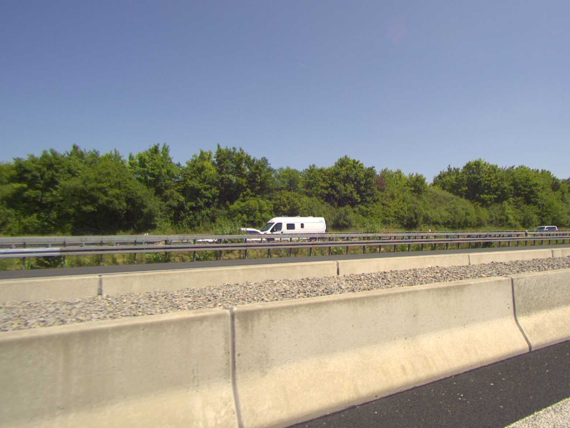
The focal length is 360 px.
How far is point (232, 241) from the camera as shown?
18515 mm

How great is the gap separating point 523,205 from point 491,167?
9.46 metres

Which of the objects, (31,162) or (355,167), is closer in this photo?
(31,162)

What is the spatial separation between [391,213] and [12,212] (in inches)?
2010

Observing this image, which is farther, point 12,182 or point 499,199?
point 499,199

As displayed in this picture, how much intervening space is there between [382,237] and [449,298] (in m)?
19.9

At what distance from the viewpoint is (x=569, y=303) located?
4.80 m

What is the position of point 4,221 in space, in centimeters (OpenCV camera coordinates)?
(-3233, 81, 4403)

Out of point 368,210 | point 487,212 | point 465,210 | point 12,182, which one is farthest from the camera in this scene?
point 487,212

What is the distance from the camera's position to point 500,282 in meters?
4.11

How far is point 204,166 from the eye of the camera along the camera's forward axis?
5043 cm

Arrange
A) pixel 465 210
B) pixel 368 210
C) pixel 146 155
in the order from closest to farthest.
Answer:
pixel 146 155
pixel 368 210
pixel 465 210

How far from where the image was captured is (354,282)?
493 cm

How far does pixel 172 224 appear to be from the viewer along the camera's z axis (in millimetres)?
47748

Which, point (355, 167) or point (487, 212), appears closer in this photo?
point (355, 167)

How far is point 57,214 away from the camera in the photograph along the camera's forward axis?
44750 mm

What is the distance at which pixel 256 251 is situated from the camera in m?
20.7

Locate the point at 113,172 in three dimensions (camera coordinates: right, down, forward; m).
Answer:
(-20.87, -4.83, 45.64)

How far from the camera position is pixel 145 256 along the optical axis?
18.8 meters

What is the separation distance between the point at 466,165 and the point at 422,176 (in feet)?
46.3

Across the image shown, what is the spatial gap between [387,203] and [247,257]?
45680 millimetres

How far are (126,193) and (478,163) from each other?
6276 centimetres

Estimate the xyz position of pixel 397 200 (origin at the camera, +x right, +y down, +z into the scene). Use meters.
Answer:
(18.87, -2.20, 59.32)
